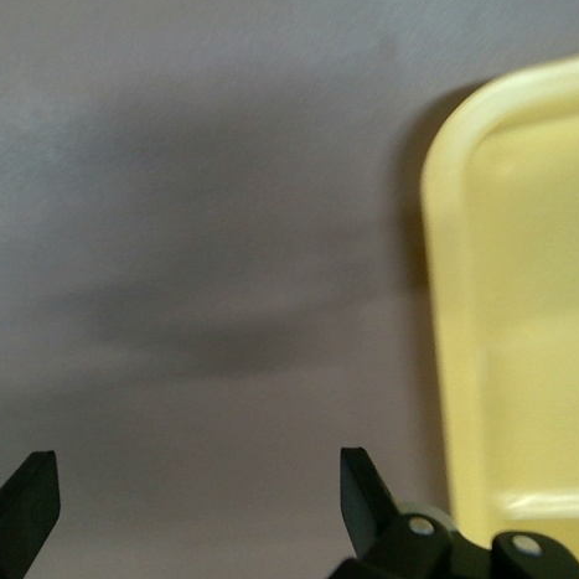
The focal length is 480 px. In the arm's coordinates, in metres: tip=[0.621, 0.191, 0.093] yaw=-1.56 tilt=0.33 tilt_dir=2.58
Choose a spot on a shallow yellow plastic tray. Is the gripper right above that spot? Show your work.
Shallow yellow plastic tray: pixel (523, 189)
Going straight down, the gripper lands at: (241, 328)
Offset right in the image ≈ 0.122 m
Offset up in the image ≈ 0.077 m
Image right, in the arm's axes = (cos(yaw), sin(yaw)) = (cos(-1.56), sin(-1.56)) = (0.011, -1.000)
Image up, in the arm's axes = (-sin(yaw), cos(yaw)) = (1.000, 0.011)
Move = offset right * image right + offset up * image up = 0.122 * (0.011, -1.000) + 0.077 * (1.000, 0.011) = (0.078, -0.121) m
Target = tip + move = (0.621, 0.191) + (0.078, -0.121) = (0.699, 0.070) m
Length of the move = sqrt(0.078^2 + (-0.121)^2) = 0.144 m
Lined up (within 0.02 m)? 0.144 >= 0.02, so no
